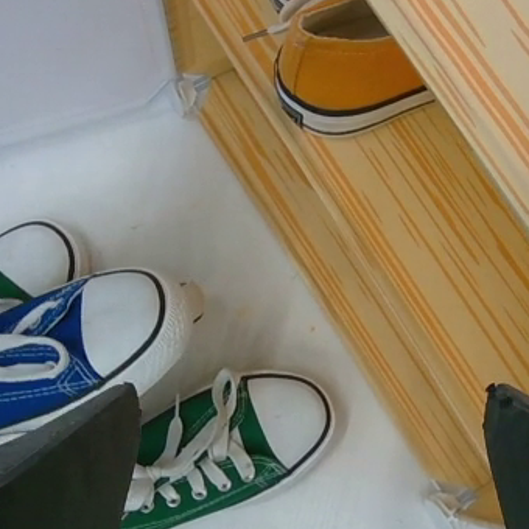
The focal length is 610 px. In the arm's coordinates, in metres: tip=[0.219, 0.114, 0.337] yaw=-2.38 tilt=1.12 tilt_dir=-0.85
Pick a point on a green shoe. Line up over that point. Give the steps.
Green shoe: at (246, 434)
Spot straight below the gripper: (276, 440)
Error right in the picture ≈ -0.021 m
Error up in the picture ≈ 0.004 m
Picture right, in the arm's axes = (cos(yaw), sin(yaw)) = (cos(-2.38), sin(-2.38)) = (-0.724, -0.690)
Picture up, in the arm's axes = (-sin(yaw), cos(yaw)) = (0.690, -0.724)
Move = error right · picture right + error up · picture up = -0.021 · (-0.724, -0.690) + 0.004 · (0.690, -0.724) = (0.018, 0.012) m
Goal = tip + move = (0.219, 0.114) + (0.018, 0.012) = (0.237, 0.126) m
Length of the move = √(0.018² + 0.012²) = 0.022 m
Lined up before moving (within 0.02 m)? 0.022 ≥ 0.02, so no
